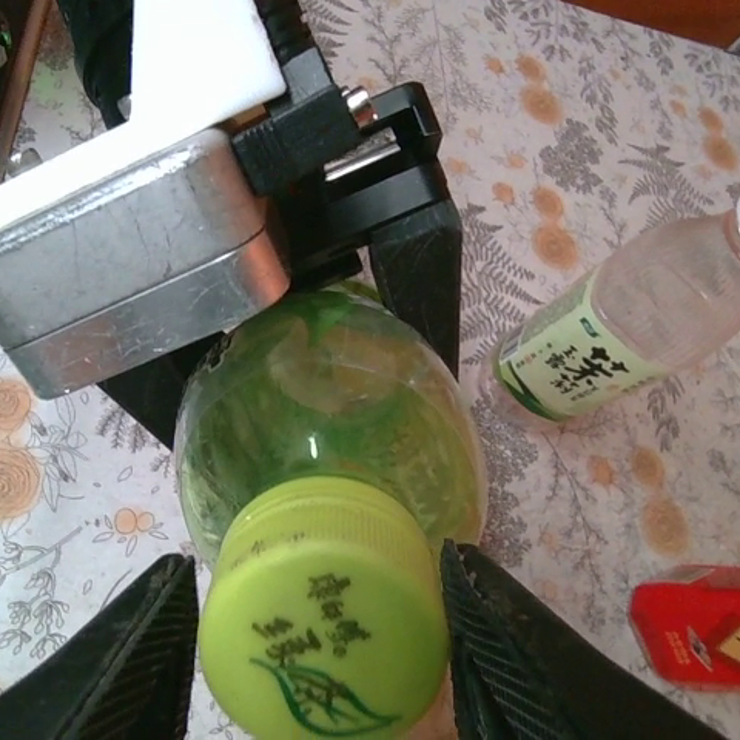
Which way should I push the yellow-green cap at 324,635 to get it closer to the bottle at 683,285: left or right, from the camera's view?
Right
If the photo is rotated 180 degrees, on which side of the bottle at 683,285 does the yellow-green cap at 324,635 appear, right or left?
Right
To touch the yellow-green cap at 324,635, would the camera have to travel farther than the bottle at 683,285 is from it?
No
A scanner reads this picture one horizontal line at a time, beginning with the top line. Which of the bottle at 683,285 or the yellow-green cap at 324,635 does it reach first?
The bottle
